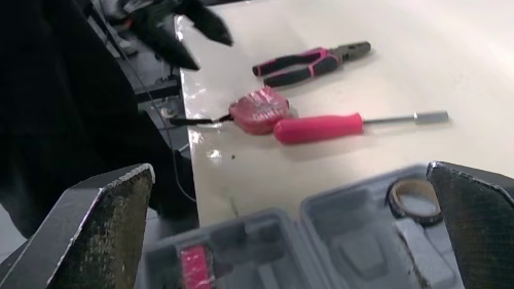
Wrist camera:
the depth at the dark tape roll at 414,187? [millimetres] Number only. 318
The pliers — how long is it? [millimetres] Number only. 143
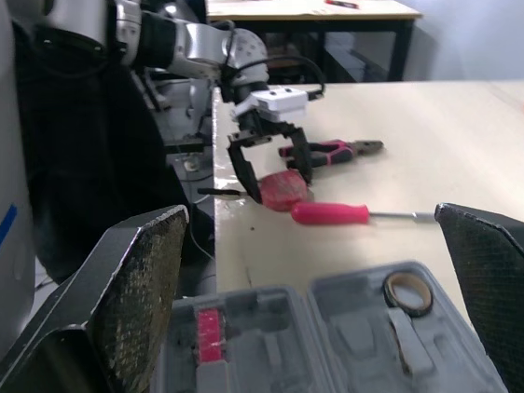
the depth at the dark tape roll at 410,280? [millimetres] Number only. 331
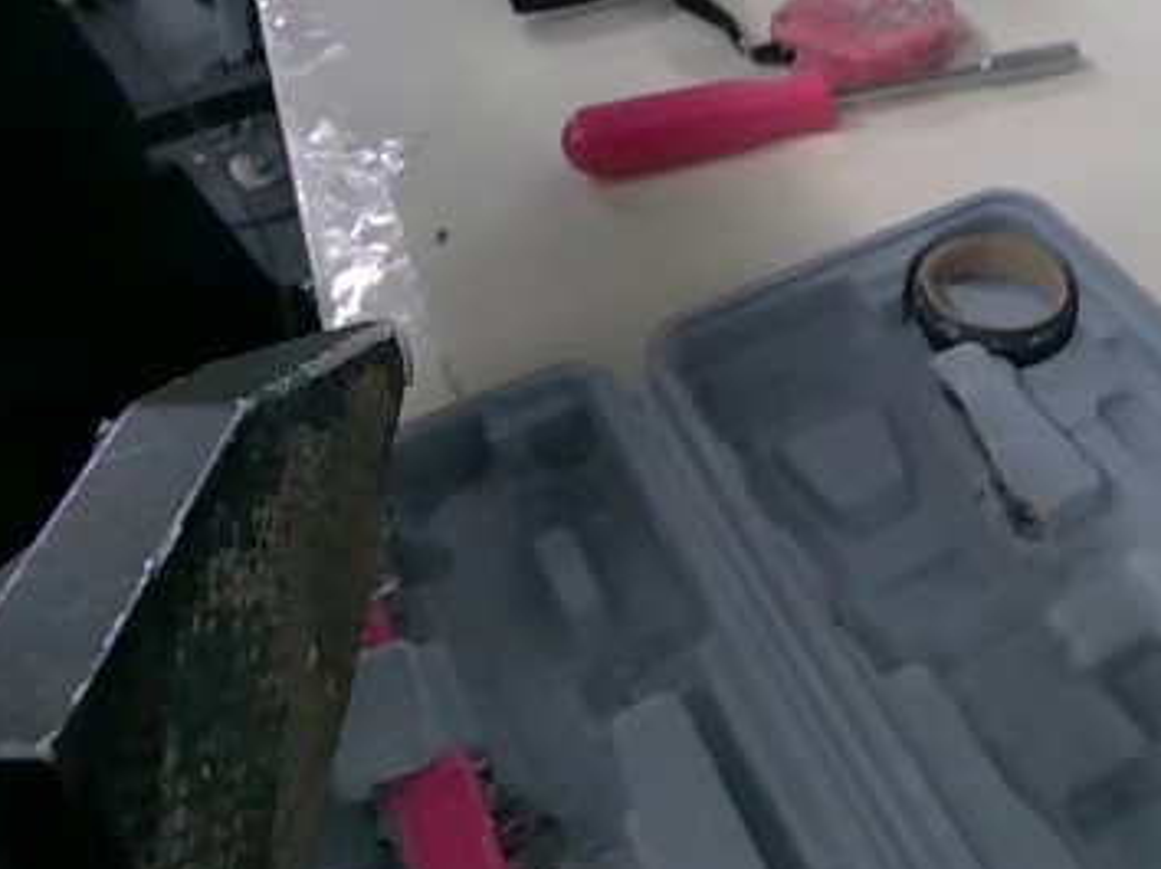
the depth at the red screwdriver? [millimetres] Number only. 408
